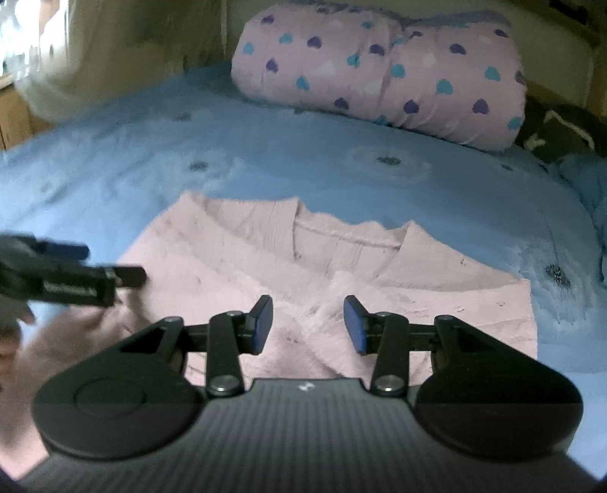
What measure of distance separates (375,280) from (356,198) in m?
0.166

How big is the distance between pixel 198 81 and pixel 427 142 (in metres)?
1.107

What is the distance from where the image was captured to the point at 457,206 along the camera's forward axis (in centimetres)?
41.0

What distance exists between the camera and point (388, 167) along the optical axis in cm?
52.5

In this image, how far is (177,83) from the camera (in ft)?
3.655

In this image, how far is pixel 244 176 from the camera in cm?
44.6

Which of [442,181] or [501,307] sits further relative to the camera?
[442,181]

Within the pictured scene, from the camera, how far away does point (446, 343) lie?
7.0 centimetres

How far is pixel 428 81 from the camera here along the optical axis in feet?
1.905

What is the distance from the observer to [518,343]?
190 mm

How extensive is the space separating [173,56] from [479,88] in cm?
132.1

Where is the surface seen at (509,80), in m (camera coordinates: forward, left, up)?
(0.495, -0.504, 0.380)

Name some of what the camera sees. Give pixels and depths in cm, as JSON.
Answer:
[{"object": "pink heart-print quilt roll", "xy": [379, 76], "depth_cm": 62.8}]

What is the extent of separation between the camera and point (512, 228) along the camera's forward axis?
36.5cm

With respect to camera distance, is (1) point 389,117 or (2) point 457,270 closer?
(2) point 457,270

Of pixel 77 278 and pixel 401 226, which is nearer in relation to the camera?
pixel 77 278

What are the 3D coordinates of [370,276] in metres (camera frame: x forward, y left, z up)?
(0.277, -0.063, -0.043)

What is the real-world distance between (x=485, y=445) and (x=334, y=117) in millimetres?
807
